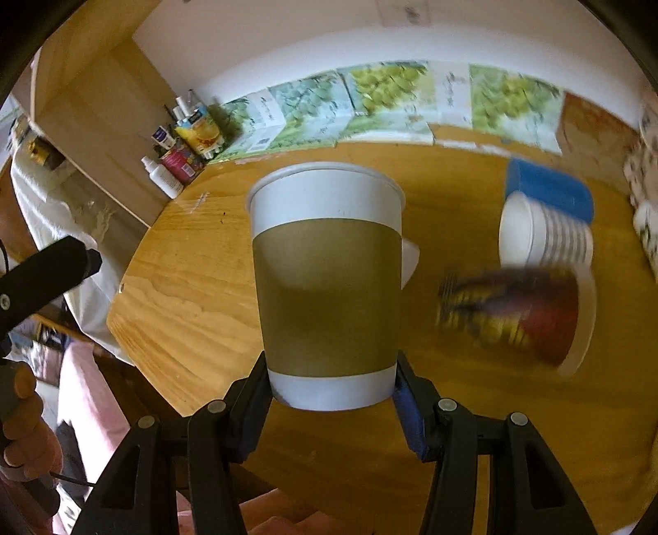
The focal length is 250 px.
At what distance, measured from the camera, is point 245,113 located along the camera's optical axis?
1.484 feet

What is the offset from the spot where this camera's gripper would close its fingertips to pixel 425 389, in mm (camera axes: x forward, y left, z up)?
(-44, -34, -1)

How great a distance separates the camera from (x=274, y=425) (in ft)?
0.70

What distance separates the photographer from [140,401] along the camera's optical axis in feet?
4.38

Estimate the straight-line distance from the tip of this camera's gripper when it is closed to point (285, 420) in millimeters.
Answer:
127

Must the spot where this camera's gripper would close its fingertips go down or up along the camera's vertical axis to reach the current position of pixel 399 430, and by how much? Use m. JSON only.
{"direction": "down", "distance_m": 0.078}

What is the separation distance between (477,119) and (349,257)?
403mm

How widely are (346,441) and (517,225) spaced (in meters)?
0.23

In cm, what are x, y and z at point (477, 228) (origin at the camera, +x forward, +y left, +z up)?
(22.8, -15.0, 6.3)

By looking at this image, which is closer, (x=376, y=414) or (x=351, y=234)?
(x=351, y=234)

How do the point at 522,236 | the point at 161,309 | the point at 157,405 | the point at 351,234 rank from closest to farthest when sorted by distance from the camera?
the point at 351,234, the point at 522,236, the point at 161,309, the point at 157,405

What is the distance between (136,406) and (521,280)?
2046 millimetres

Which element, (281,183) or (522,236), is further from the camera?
(522,236)

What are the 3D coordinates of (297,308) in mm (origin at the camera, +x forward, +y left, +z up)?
(85, 12, -6)

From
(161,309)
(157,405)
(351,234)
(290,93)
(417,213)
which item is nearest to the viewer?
(351,234)

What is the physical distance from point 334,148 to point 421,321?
0.30m

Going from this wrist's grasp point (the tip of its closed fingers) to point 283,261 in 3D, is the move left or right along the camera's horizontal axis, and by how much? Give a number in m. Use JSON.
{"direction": "left", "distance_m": 0.018}

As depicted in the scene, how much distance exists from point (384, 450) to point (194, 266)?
13.73 inches

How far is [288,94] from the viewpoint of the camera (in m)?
0.38

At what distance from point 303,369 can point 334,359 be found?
1.2cm

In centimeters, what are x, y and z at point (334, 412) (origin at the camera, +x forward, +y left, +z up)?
(20.1, -0.2, -10.6)

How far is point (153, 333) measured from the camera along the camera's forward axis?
12.79 inches

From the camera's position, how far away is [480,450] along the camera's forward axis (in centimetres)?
6.2

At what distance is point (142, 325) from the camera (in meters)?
0.35

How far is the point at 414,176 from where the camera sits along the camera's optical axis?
282 millimetres

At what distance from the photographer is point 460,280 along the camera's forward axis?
15.5 cm

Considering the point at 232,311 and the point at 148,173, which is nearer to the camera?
the point at 232,311
